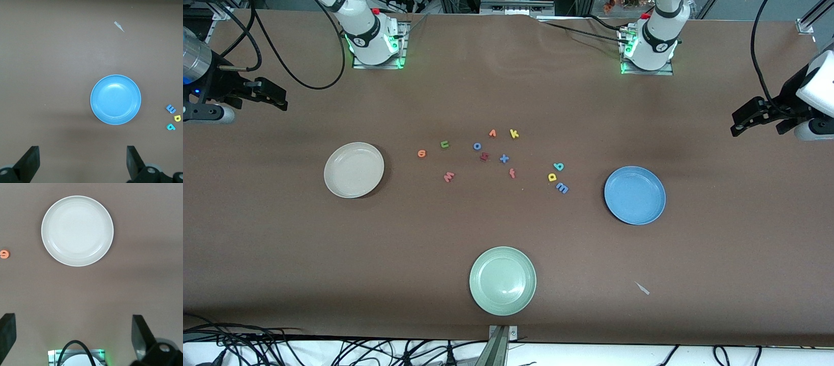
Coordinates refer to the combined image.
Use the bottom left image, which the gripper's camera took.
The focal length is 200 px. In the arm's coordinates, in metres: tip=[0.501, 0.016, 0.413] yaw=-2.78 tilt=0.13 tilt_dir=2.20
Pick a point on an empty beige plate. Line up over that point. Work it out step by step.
Empty beige plate: pixel (78, 231)
Where the gripper would land: (78, 233)
Error right in the image: about 0.000 m
Error up in the image: about 0.005 m
Image right, in the arm's axes = (cos(yaw), sin(yaw)) = (cos(-2.78), sin(-2.78)) = (-0.935, -0.354)
Image up, in the arm's axes = (-sin(yaw), cos(yaw)) = (0.354, -0.935)
Move = error right * image right + error up * image up = 0.000 * (-0.935, -0.354) + 0.005 * (0.354, -0.935) = (0.002, -0.005) m
Target = tip + move = (0.501, 0.016) + (0.002, -0.005) = (0.503, 0.011) m
Distance to move = sqrt(0.002^2 + (-0.005)^2) = 0.005 m
Lined up before the move (within 0.02 m)? 0.005 < 0.02, so yes
